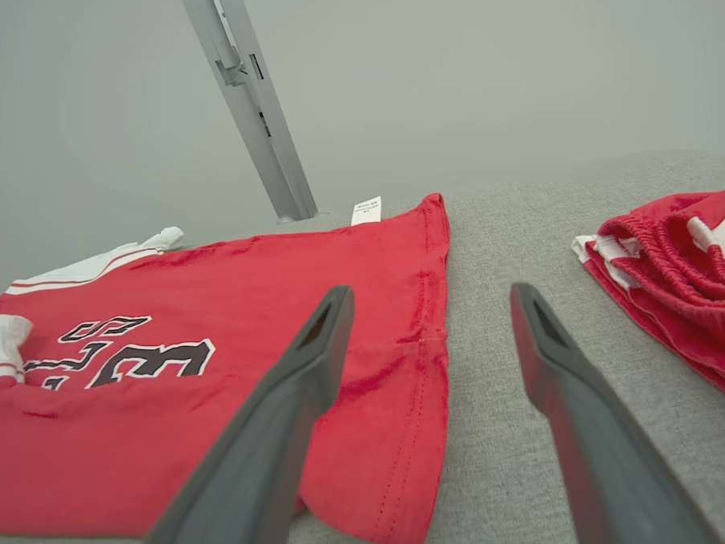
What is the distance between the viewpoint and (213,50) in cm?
59.6

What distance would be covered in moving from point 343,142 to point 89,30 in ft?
1.268

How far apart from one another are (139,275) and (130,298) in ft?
0.128

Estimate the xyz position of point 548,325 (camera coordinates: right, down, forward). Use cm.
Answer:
(4.3, 1.2, 8.7)

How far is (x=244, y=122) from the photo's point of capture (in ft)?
2.134

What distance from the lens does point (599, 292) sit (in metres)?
0.215

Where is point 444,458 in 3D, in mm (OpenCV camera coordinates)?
(35, 80, 167)

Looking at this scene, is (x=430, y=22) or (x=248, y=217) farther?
(x=248, y=217)

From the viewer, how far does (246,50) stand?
587 millimetres

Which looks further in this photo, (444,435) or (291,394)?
(444,435)

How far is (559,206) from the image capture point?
30.5cm

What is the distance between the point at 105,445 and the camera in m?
0.213

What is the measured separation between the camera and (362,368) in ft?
0.621

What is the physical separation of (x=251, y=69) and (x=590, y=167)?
49.6cm

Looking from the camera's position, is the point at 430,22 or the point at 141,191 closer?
the point at 430,22

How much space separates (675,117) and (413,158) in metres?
0.452

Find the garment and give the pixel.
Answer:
(353, 282)

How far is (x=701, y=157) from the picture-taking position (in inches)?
13.11
